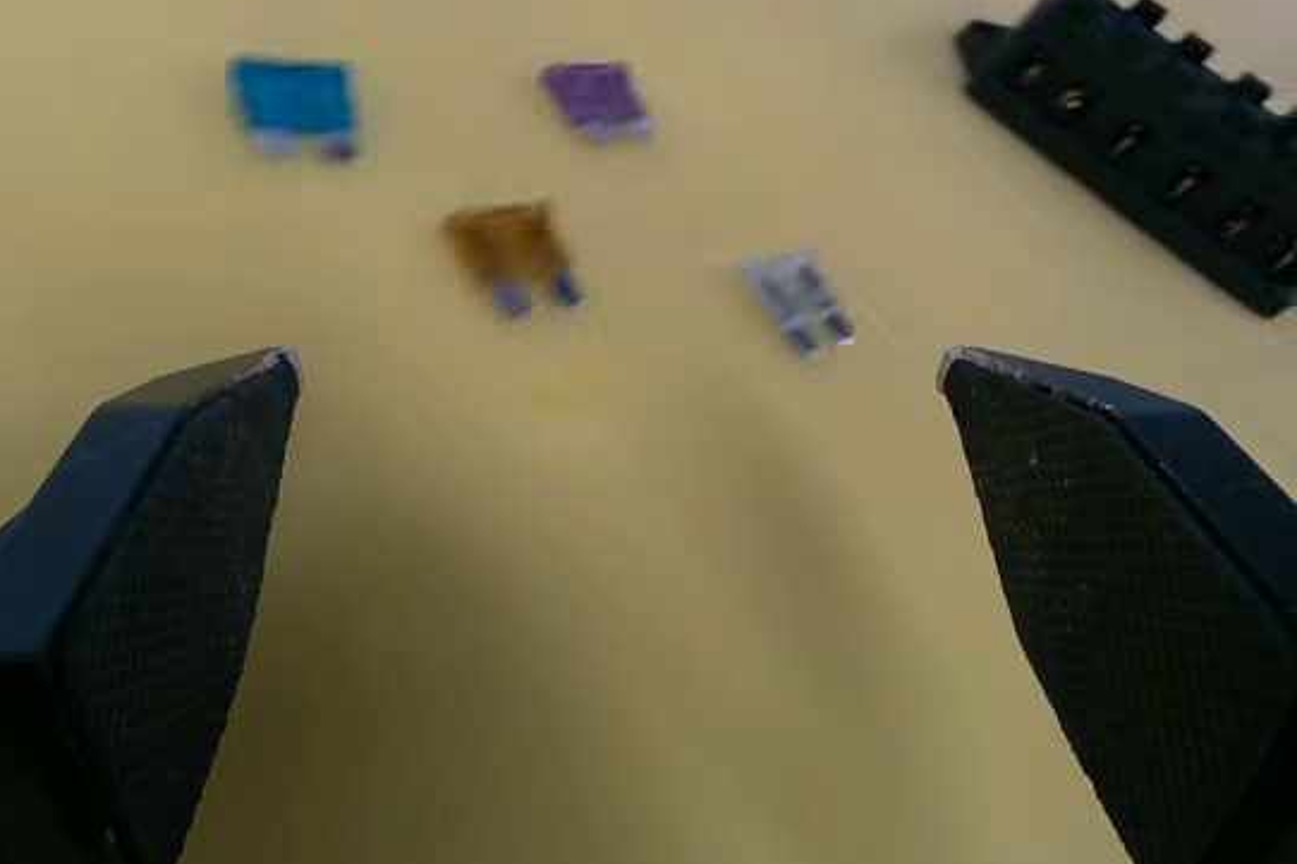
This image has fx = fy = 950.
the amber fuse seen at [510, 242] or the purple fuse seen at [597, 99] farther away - The purple fuse
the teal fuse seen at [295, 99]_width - 2 centimeters
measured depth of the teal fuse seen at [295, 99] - 16 centimeters
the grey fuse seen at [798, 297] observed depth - 17 centimeters
